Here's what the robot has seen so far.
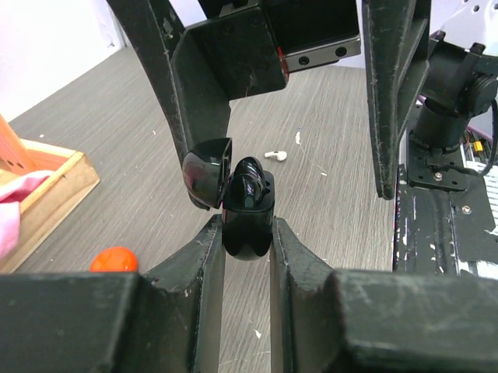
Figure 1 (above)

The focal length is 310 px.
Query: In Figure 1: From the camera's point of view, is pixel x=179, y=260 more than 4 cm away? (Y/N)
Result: Y
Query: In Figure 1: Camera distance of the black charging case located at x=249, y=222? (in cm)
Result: 11.0 cm
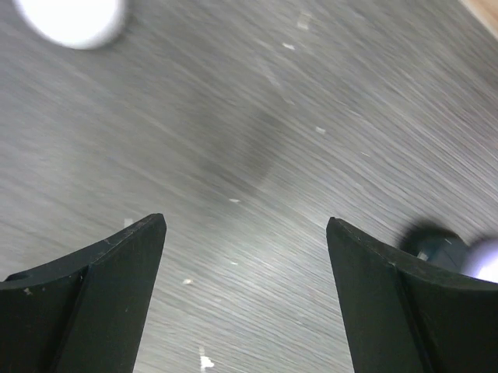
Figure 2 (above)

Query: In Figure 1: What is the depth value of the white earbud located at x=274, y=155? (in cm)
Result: 45.6 cm
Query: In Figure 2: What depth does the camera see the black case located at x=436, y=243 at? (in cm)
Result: 21.3 cm
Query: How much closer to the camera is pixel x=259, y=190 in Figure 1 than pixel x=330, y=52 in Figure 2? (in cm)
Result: 7.6 cm
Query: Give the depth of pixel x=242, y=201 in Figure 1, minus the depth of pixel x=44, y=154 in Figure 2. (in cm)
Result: -6.7 cm
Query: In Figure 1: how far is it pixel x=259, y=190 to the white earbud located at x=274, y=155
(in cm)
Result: 34.9 cm
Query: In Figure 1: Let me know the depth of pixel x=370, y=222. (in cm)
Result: 36.6 cm
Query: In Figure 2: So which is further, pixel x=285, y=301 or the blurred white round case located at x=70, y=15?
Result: pixel x=285, y=301
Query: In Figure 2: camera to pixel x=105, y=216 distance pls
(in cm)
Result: 19.0 cm
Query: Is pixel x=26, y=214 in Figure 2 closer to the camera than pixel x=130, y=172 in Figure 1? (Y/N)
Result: Y
